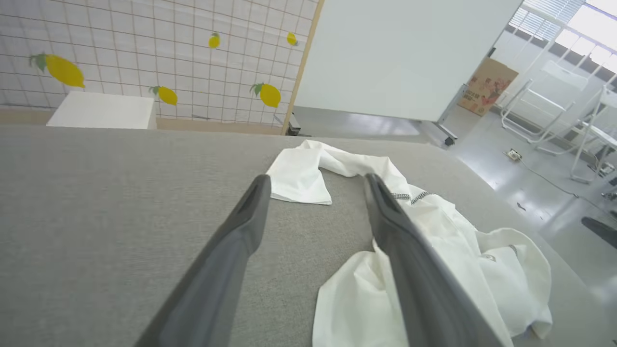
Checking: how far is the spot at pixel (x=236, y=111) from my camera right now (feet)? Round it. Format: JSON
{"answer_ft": 3}
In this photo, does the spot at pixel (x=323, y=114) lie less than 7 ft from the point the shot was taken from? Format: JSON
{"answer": true}
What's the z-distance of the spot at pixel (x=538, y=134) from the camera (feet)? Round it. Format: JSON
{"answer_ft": 8}
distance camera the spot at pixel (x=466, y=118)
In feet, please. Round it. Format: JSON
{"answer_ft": 7}
